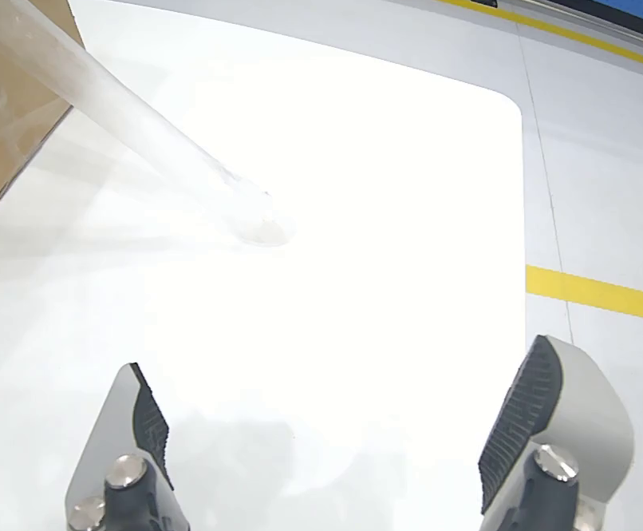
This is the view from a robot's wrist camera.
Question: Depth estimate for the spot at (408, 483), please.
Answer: Estimated at 7.8 in.

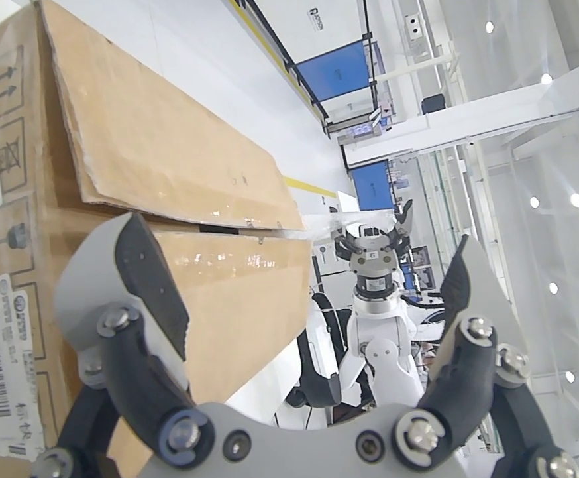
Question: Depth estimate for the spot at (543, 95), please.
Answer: Estimated at 174.8 in.

